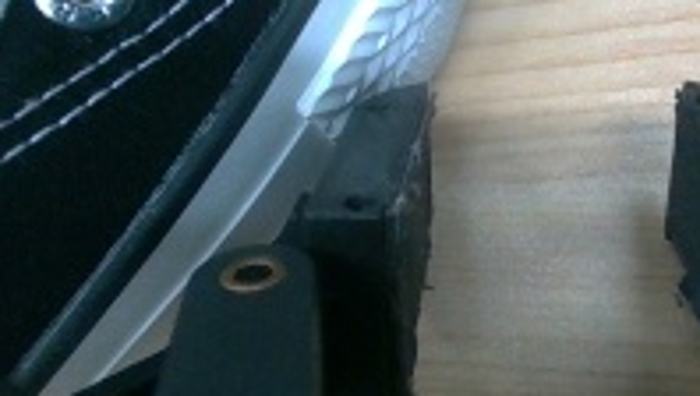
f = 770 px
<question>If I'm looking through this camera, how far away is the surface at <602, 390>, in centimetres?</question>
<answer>10.1 centimetres</answer>
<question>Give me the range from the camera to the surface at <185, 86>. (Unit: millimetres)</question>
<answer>91 millimetres</answer>
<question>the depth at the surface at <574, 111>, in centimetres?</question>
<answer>11.9 centimetres</answer>
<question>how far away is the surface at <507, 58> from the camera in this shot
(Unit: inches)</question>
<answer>4.9 inches</answer>
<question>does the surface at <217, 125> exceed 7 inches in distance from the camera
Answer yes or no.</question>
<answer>no</answer>
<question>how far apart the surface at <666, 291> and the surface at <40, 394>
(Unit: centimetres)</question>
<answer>7.8 centimetres</answer>
